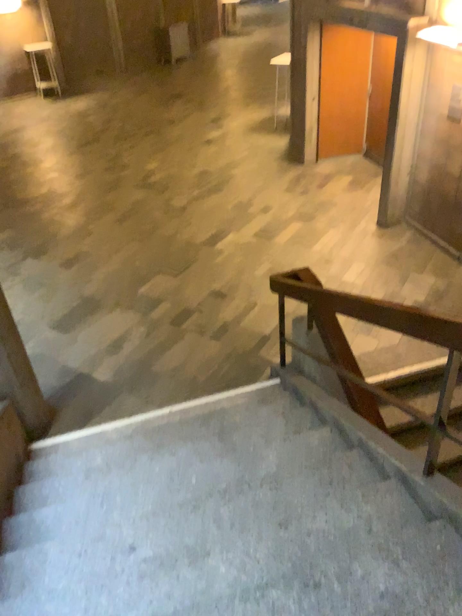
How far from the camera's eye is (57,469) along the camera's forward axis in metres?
3.22

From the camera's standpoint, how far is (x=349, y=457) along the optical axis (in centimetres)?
274

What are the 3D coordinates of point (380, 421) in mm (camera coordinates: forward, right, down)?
(3318, 974, 777)

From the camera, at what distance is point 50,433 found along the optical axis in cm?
381

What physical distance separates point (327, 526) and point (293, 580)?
1.05 ft

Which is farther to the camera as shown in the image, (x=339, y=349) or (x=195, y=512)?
(x=339, y=349)

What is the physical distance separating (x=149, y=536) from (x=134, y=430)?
135 centimetres

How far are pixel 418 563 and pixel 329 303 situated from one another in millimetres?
1277

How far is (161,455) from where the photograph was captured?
125 inches

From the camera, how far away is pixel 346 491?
2420mm

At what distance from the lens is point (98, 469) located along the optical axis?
312cm

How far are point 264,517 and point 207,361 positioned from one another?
2263 mm

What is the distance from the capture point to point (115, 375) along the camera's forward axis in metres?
4.47

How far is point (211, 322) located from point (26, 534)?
9.02 feet

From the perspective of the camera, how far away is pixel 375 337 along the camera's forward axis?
187 inches

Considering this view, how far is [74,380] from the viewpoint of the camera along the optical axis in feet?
14.6

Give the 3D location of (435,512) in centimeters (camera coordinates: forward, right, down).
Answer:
(214, 86, 88)

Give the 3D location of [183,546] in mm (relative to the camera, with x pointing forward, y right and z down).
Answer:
(2236, -206, 1070)

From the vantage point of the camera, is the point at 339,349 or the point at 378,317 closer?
the point at 378,317

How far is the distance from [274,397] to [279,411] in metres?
0.29
